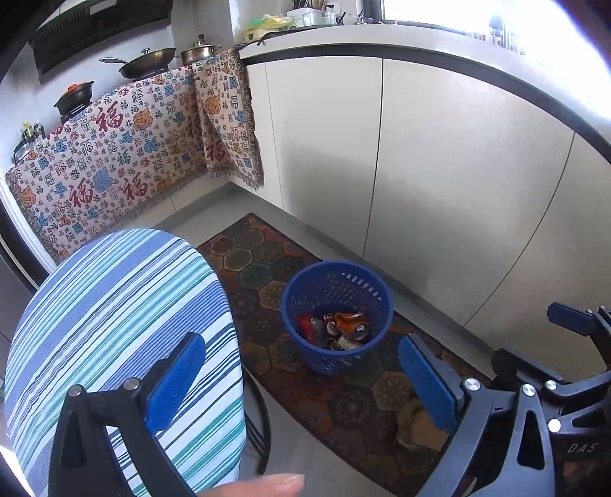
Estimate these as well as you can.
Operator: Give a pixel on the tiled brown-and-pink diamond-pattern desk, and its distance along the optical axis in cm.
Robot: Tiled brown-and-pink diamond-pattern desk not visible.
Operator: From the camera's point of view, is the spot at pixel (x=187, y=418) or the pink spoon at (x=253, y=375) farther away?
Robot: No pink spoon visible.
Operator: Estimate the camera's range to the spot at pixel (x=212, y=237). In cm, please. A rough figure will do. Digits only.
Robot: 104
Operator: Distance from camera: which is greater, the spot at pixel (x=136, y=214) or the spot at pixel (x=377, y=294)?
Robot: spot at pixel (x=136, y=214)
